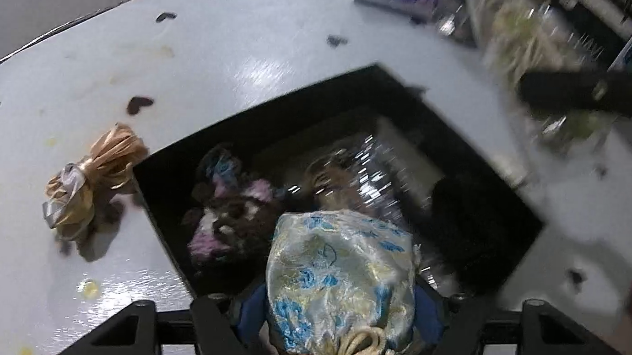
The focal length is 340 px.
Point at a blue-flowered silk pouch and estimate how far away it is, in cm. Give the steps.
Position in the image: (338, 269)
Opposite edges: (267, 284), (413, 284)
Size in pixels = 413 - 267 = 146 px
Actual size ≈ 5.7 cm
Distance = focal length × actual size / size in pixels = 340 × 5.7 / 146 = 13.3 cm
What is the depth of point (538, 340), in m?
0.07
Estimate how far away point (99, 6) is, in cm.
71.8
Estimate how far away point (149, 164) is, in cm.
16.6
